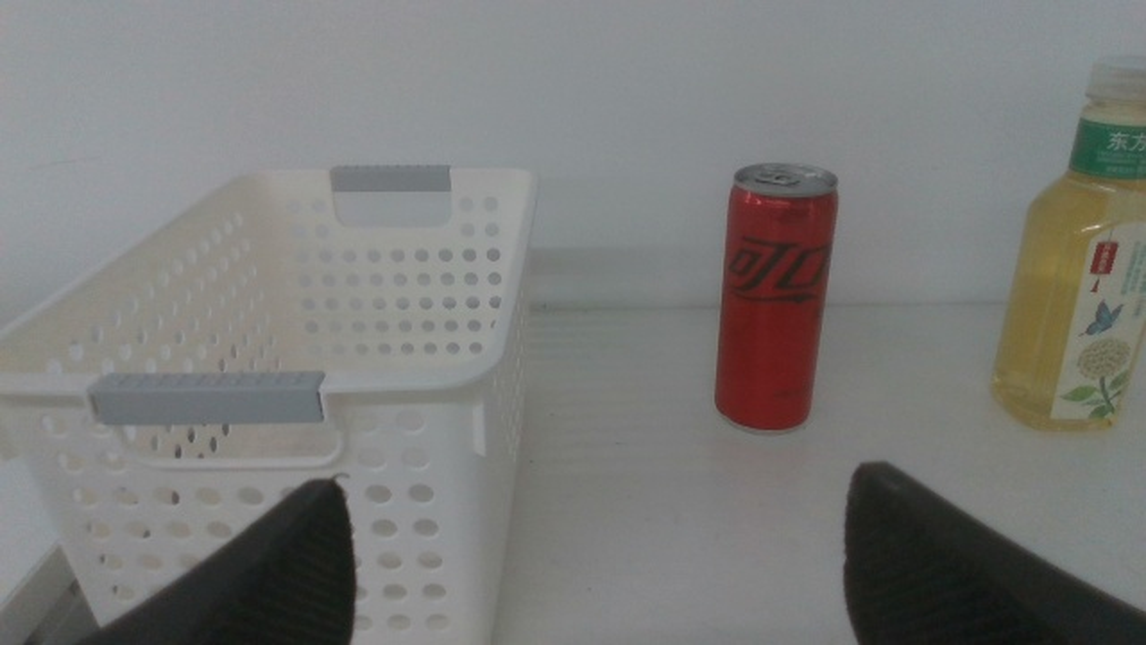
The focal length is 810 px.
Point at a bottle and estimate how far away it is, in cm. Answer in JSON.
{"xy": [1077, 307], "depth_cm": 44.3}
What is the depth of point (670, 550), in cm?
39.3
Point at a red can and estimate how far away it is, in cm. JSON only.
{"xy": [781, 199], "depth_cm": 40.2}
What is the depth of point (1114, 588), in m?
0.361
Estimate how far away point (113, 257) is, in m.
0.363
